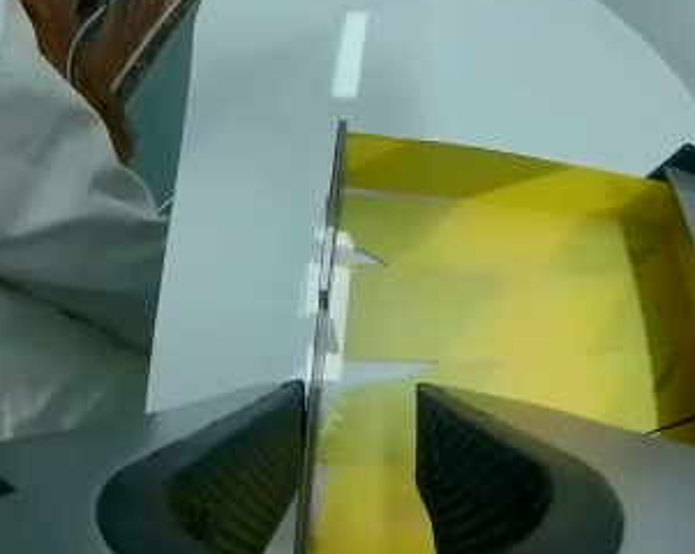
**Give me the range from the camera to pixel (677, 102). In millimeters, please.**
274 mm

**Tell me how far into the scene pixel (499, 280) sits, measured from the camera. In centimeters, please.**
18 cm

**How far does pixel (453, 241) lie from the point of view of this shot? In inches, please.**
7 in

